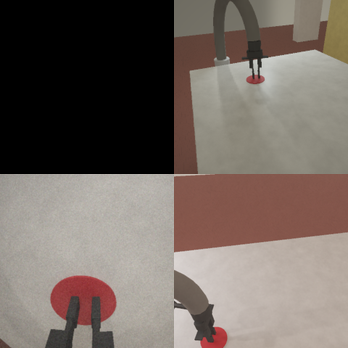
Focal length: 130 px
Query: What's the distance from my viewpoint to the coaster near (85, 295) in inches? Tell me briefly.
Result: Maybe 5.9 inches.
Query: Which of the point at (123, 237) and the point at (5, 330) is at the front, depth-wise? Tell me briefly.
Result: I'd say the point at (123, 237).
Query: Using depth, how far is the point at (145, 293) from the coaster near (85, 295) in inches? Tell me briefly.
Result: About 3.1 inches apart.
